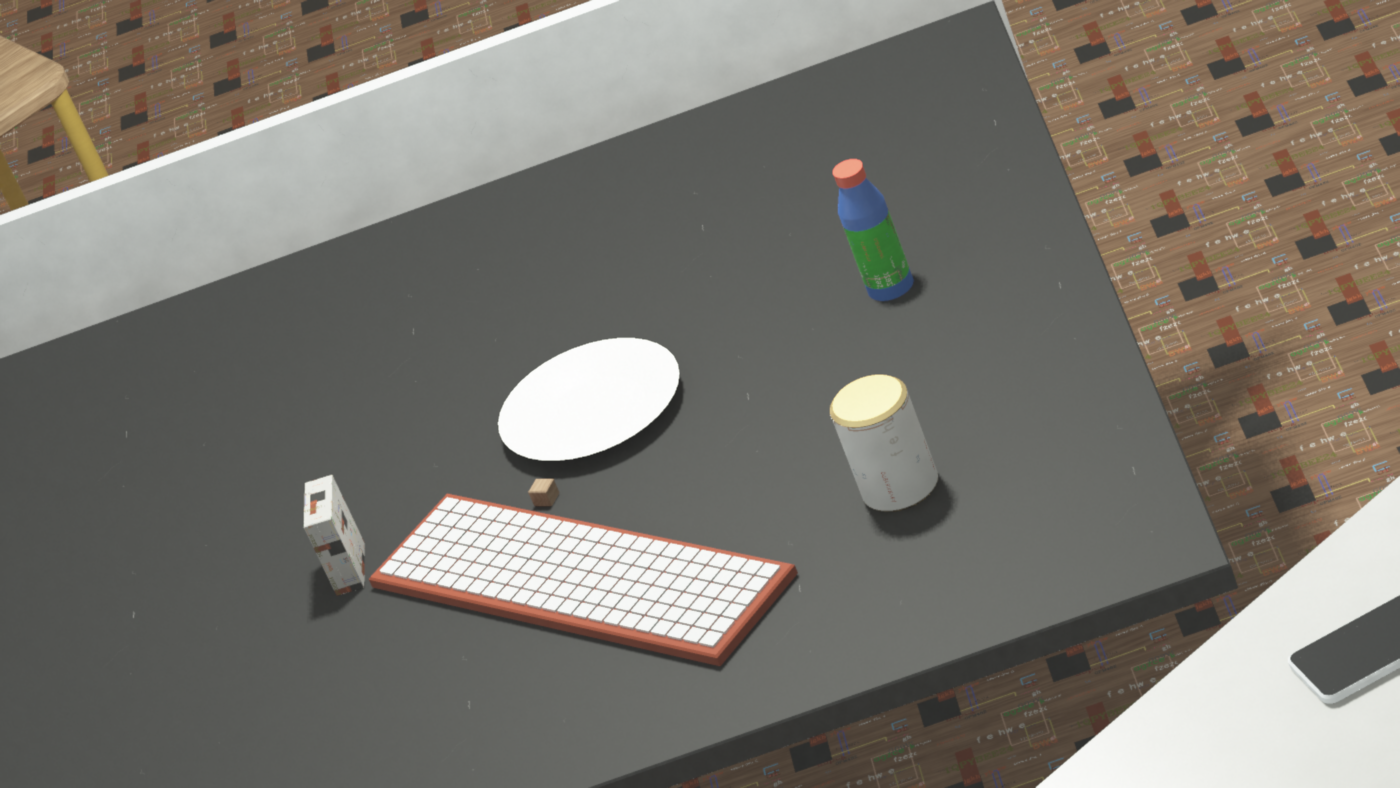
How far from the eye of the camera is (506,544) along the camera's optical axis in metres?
3.990

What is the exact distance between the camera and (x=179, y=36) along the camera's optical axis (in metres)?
6.792

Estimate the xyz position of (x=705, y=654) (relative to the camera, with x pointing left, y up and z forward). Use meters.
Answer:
(-0.005, -0.235, 3.763)

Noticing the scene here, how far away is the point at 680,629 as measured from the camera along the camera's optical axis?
379.7 centimetres

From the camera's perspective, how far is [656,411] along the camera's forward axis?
4081mm

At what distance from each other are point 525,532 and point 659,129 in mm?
697

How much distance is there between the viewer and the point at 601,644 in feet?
12.615

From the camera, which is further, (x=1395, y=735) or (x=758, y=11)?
(x=758, y=11)

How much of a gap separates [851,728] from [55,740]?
46.52 inches

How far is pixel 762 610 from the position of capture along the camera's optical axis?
3.798 metres

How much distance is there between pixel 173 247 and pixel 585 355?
25.47 inches

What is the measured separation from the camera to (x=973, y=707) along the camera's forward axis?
4.832m

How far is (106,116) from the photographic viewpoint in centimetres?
665.5

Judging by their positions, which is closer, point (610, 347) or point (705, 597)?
point (705, 597)

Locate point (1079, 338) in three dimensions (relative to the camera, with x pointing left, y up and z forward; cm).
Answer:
(-36.3, 5.3, 398.3)

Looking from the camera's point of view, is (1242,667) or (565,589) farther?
(565,589)

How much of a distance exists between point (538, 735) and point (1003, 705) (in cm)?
116.2
